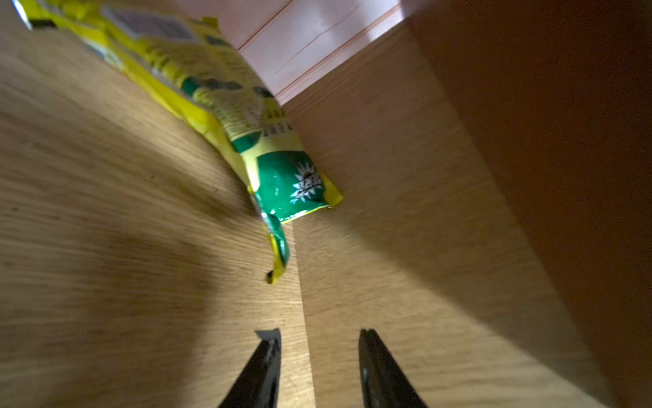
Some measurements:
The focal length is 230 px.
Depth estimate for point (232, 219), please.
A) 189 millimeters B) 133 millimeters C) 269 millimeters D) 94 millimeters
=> B
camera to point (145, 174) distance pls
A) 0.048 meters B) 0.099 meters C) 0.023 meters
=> B
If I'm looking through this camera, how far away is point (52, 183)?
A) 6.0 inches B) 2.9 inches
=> B
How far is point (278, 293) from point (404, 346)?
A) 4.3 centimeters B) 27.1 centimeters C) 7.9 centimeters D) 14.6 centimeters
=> C
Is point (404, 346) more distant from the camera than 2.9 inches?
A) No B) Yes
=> B
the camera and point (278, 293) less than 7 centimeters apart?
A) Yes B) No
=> B
